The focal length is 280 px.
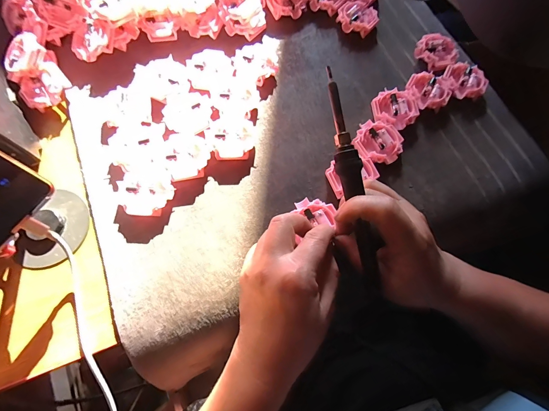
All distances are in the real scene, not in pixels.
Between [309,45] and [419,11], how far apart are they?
181 millimetres

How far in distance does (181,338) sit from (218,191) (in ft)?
0.488

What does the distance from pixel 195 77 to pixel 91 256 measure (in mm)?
231

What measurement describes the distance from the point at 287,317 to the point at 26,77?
394mm

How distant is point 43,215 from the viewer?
11.68 inches

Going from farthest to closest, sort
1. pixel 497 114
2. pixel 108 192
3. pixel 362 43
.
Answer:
pixel 362 43 > pixel 497 114 > pixel 108 192

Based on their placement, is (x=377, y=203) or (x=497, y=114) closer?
(x=377, y=203)

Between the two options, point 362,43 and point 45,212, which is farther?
point 362,43

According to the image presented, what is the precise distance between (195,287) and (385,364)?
25.7 cm

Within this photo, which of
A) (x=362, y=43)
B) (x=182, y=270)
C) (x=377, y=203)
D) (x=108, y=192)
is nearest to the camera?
(x=377, y=203)

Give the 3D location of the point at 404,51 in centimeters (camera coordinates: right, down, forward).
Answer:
(17.8, -20.9, 38.1)

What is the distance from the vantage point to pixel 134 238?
0.292 meters

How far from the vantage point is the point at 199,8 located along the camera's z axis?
37.1 cm

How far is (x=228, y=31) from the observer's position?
1.242ft

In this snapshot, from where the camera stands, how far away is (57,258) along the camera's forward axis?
0.962ft

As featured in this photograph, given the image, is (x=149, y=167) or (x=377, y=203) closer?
(x=377, y=203)

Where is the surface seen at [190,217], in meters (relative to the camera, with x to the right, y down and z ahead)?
(-0.087, 0.013, 0.299)

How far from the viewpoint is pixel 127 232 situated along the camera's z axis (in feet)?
0.967

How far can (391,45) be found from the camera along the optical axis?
38.4 centimetres

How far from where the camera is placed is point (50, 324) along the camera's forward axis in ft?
0.892

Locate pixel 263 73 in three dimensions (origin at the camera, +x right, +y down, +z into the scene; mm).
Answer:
(-13, -161, 350)

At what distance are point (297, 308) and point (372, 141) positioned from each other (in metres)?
0.207

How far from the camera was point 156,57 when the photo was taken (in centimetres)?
37.4
